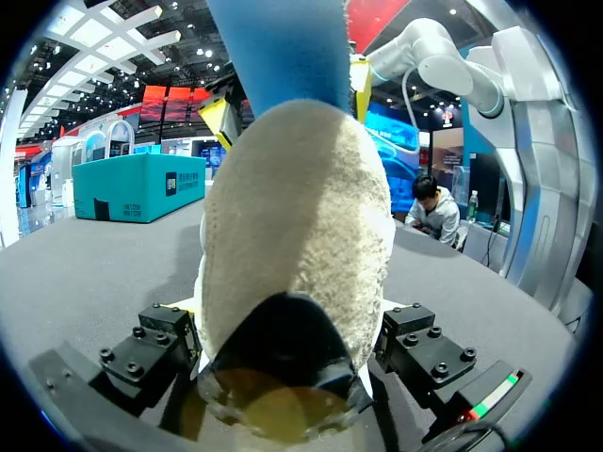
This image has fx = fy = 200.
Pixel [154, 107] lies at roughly 3551 mm from the camera.
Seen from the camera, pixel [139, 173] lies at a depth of 288 mm.
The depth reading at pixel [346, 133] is 55 mm.
